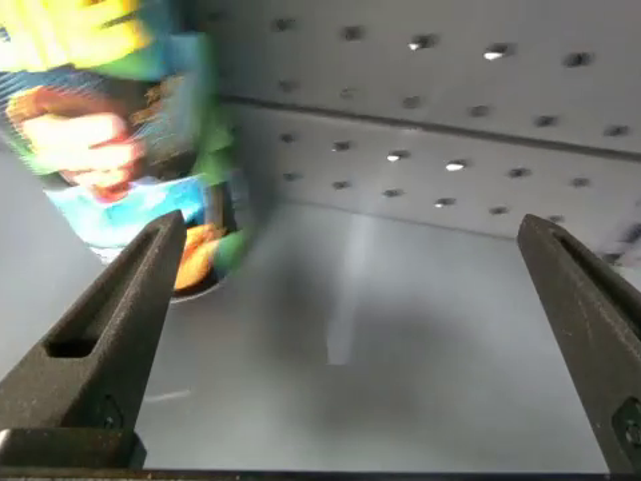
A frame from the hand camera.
In this picture, how far from the camera is the point at (20,384)? A rough figure will do.
=> around 7 centimeters
Tell me the distance between the camera and the point at (309,239). A rough figure will do.
=> around 22 centimeters
Is the point at (326,233) farther from the camera than the point at (293,122), or is it the other way around?
=> the point at (326,233)
Give the depth of the point at (423,221) relative to the camera. A rough figure will do.
=> around 22 centimeters
How long would a straight line from the point at (326,233) to the point at (309,239) be? A rough figure will do.
=> around 1 centimeter
I want to know how far the point at (271,425) is from the camera. A rough figure will do.
=> around 17 centimeters
What's the depth to the point at (367,448)? A rough figure will do.
=> around 17 centimeters
